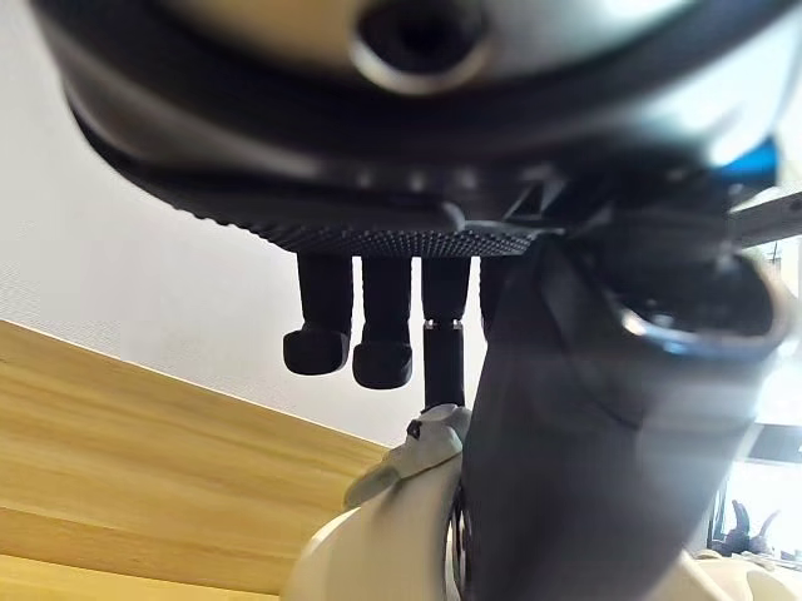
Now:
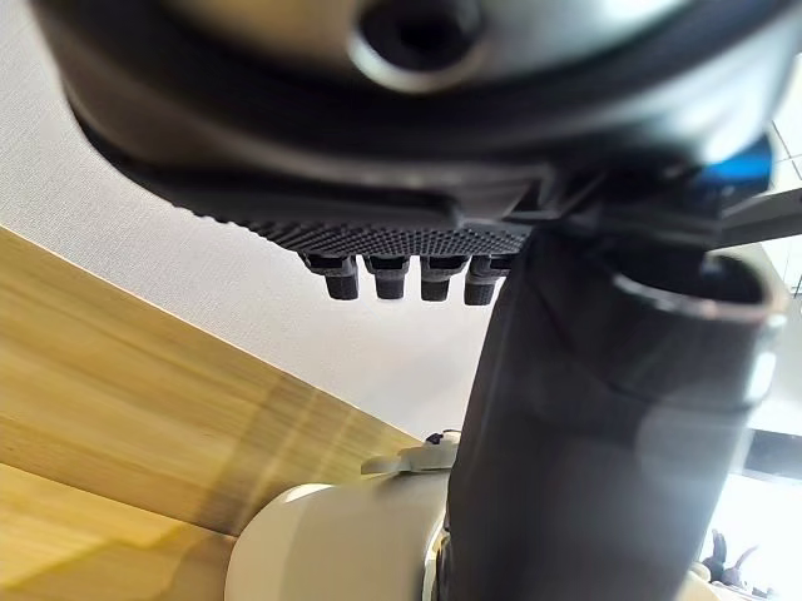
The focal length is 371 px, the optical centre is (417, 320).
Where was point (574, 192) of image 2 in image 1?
on the gripper
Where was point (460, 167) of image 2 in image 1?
on the gripper
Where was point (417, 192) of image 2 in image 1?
on the gripper
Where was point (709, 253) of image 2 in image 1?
on the gripper
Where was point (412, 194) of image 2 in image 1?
on the gripper
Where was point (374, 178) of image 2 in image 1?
on the gripper
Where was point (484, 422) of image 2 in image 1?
on the gripper
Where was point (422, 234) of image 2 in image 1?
on the gripper
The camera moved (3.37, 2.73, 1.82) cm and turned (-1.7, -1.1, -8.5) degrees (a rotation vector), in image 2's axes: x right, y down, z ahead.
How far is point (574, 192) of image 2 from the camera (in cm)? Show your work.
Same point in image 1: it moves with the camera, so can't triangulate
Depth ~ 5.2 cm
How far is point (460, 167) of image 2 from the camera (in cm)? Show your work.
Same point in image 1: it moves with the camera, so can't triangulate
Depth ~ 4.8 cm
